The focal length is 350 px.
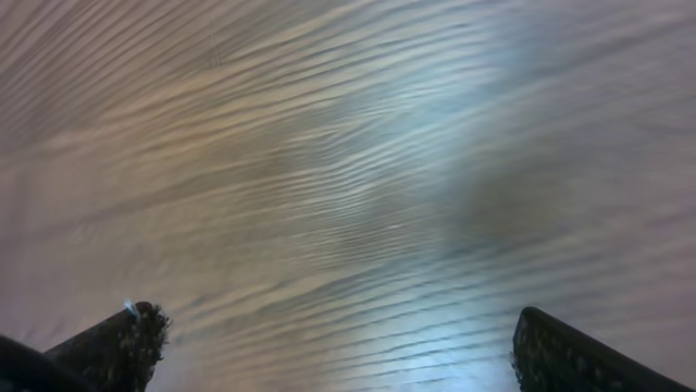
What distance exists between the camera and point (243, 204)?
0.260 meters

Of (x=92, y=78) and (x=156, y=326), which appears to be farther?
(x=92, y=78)

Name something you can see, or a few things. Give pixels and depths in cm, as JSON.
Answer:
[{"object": "tabletop", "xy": [435, 142], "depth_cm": 21.4}]

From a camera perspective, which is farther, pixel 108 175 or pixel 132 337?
pixel 108 175

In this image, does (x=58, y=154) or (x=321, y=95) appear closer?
(x=321, y=95)

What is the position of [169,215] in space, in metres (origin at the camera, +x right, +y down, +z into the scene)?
(-0.141, 0.017, 0.282)

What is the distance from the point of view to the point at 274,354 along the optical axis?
0.272m

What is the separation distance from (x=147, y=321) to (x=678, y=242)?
0.805 ft

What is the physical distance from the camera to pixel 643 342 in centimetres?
19.7

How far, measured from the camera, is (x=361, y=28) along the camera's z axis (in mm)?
216

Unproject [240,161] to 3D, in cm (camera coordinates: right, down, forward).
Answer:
(-7.5, -2.4, 25.5)

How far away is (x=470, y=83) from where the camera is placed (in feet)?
0.666

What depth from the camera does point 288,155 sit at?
0.244 m

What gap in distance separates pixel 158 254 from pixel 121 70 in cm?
15.0

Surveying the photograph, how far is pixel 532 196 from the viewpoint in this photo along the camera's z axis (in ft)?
0.663

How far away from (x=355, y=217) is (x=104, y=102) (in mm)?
227

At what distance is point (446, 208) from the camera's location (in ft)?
0.714

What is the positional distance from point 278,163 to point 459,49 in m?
0.136
